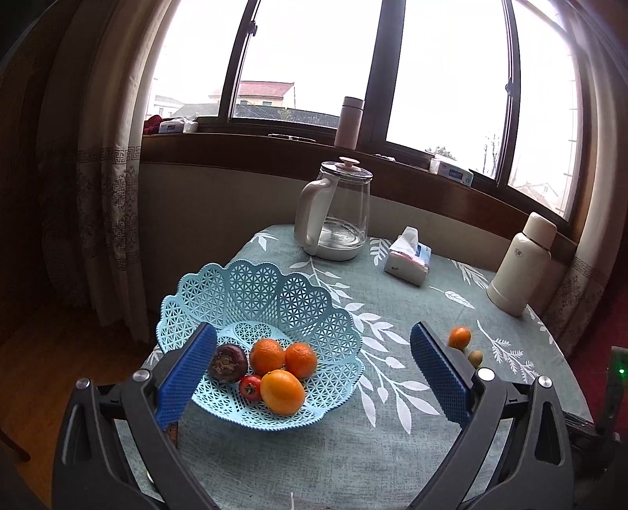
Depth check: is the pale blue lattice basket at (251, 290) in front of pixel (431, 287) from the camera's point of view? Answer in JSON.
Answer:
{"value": true}
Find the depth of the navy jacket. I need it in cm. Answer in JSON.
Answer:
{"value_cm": null}
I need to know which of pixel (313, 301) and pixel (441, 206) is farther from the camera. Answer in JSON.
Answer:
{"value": "pixel (441, 206)"}
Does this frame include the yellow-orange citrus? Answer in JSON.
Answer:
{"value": true}
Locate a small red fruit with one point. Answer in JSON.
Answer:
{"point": [250, 387]}
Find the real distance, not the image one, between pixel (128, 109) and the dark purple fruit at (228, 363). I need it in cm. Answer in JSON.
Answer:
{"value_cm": 85.3}
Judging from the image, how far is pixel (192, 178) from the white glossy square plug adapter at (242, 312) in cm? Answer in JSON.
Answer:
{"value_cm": null}
